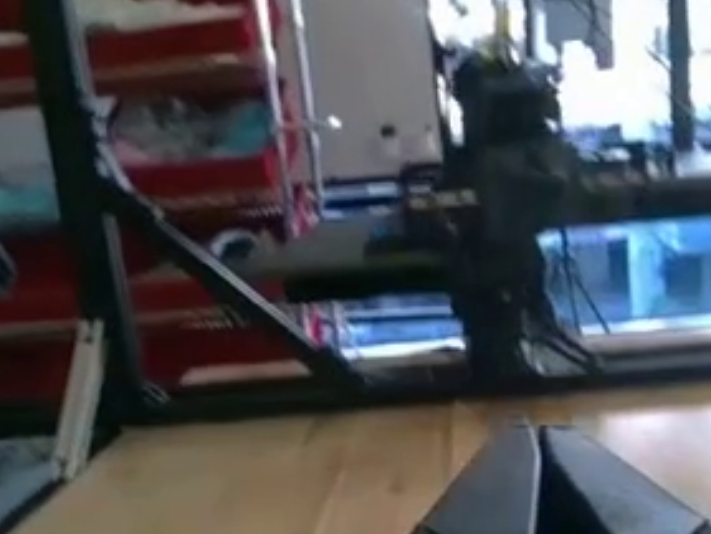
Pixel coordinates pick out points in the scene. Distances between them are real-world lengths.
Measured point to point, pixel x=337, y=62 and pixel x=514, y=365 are 2.39 meters apart.
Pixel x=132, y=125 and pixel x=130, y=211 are 1.92 meters apart.
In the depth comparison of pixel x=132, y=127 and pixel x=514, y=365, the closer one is pixel x=514, y=365.
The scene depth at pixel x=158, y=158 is 2.47 meters.
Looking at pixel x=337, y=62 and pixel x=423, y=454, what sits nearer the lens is pixel x=423, y=454.
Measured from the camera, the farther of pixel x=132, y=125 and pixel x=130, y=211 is pixel x=132, y=125.
